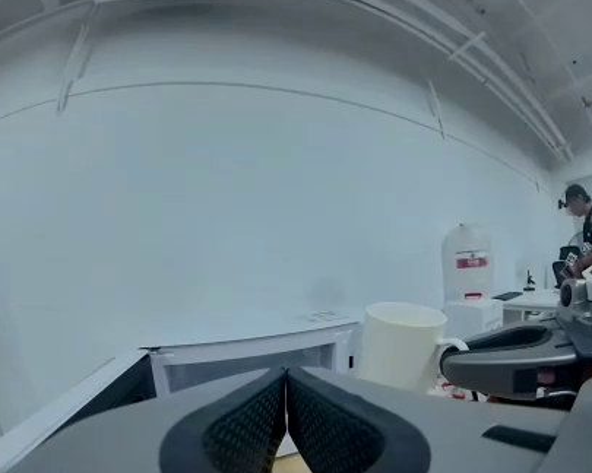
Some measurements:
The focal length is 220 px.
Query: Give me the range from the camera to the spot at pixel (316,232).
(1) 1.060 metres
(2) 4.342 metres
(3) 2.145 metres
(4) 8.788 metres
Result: (1) 1.060 metres
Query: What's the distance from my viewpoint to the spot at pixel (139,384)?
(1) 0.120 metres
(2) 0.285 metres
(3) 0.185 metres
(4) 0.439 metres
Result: (3) 0.185 metres
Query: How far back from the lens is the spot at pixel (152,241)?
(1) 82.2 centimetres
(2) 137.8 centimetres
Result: (1) 82.2 centimetres
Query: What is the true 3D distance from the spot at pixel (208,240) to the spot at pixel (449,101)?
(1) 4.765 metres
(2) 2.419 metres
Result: (2) 2.419 metres
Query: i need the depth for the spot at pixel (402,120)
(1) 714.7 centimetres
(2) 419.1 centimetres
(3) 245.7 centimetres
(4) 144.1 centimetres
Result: (4) 144.1 centimetres
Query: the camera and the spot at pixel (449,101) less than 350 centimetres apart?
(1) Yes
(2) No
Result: (1) Yes
